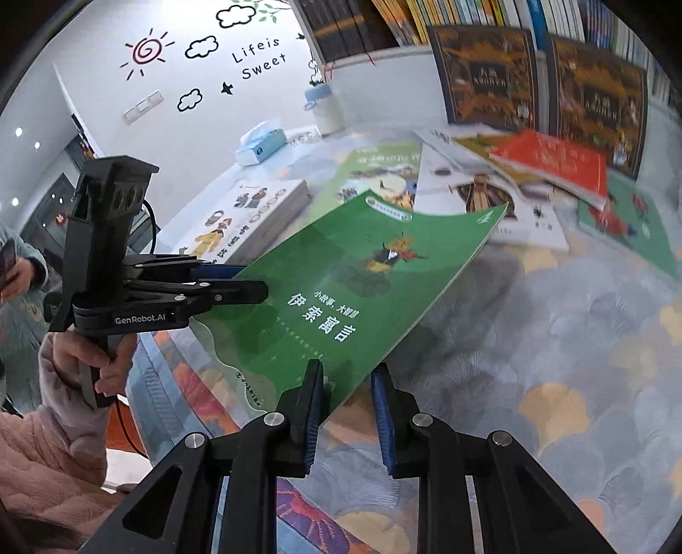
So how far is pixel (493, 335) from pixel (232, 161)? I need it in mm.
1768 mm

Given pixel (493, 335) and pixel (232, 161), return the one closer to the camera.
pixel (493, 335)

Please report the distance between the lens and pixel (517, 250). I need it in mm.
202 mm

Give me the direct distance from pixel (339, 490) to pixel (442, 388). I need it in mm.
98 mm

